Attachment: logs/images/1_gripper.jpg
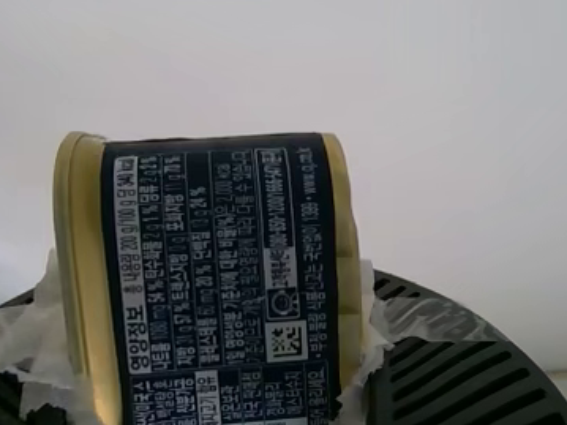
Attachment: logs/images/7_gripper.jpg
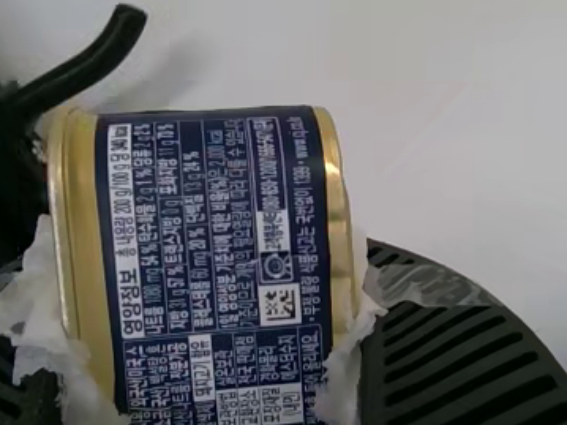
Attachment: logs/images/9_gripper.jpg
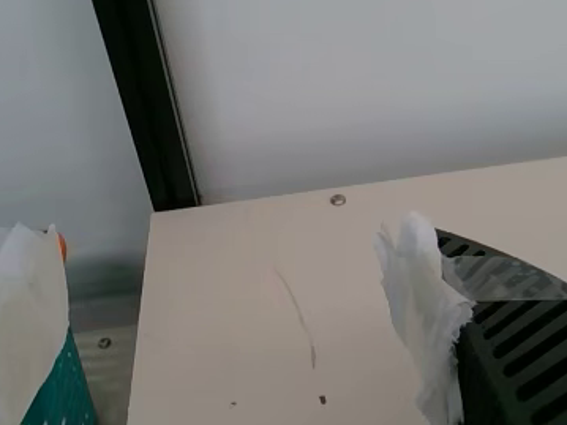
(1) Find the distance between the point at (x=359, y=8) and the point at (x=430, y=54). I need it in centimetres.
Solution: 7.9 centimeters
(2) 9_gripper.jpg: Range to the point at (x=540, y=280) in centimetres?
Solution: 10.2 centimeters
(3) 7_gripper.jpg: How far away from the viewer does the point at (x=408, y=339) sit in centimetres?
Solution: 9.9 centimeters
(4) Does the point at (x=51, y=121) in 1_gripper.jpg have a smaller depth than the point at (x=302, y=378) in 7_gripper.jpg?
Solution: No
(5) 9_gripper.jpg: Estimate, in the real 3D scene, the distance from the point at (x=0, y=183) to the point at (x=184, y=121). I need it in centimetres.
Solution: 19.6 centimeters
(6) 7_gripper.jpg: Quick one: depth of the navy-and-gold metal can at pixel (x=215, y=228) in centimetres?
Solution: 9.9 centimeters
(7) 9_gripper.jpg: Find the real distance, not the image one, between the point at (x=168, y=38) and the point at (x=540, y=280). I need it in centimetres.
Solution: 47.5 centimeters
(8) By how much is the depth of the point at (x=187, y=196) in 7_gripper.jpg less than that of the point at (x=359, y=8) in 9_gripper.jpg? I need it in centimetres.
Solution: 42.7 centimeters
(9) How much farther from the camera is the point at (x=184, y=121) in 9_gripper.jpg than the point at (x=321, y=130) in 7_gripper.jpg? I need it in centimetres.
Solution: 47.3 centimeters
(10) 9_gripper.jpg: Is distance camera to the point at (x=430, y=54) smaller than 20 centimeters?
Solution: No
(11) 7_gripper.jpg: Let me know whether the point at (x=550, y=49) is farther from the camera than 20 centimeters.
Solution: Yes
